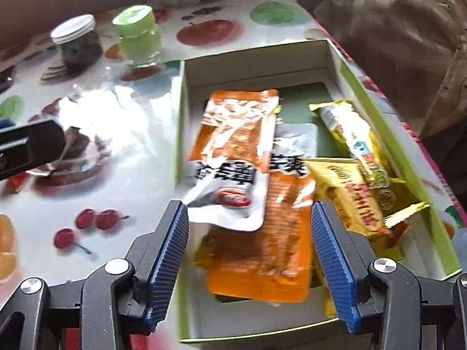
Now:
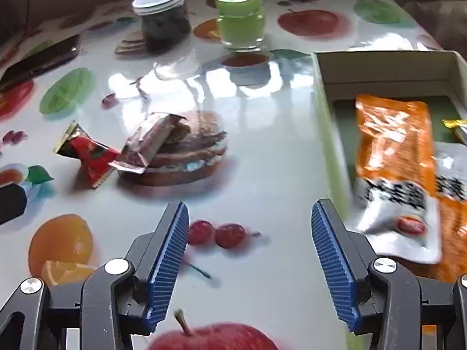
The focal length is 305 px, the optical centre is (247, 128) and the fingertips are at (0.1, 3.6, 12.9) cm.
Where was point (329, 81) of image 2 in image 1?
[197, 84]
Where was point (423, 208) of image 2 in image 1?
[251, 182]
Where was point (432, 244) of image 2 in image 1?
[255, 215]
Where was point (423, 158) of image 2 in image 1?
[262, 139]
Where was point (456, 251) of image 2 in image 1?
[287, 222]
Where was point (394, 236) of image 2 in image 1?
[215, 208]
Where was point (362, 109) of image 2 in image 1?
[212, 103]
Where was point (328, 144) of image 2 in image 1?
[181, 138]
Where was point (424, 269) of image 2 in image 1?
[246, 238]
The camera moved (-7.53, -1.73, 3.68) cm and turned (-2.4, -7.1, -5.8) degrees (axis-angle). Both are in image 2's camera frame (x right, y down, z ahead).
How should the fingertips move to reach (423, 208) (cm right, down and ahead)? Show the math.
Match in image 1: (251, 182)
Lens distortion: too large to triangulate
Depth: about 14.3 cm
Right of the camera: about 9.7 cm
Down from the camera: about 4.4 cm
From the fingertips = (right, down, depth) - fingertips = (9.7, 4.4, 14.3) - (0.1, 3.6, 12.9) = (9.6, 0.8, 1.4) cm
Is that point where the fingertips would close? no
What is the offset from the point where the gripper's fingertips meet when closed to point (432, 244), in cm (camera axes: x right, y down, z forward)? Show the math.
Match in image 1: (255, 215)
Lens distortion: too large to triangulate
Depth: about 12.8 cm
Right of the camera: about 9.5 cm
Down from the camera: about 6.0 cm
From the fingertips = (right, down, depth) - fingertips = (9.5, 6.0, 12.8) - (0.1, 3.6, 12.9) = (9.4, 2.4, -0.1) cm
Is that point where the fingertips would close? no
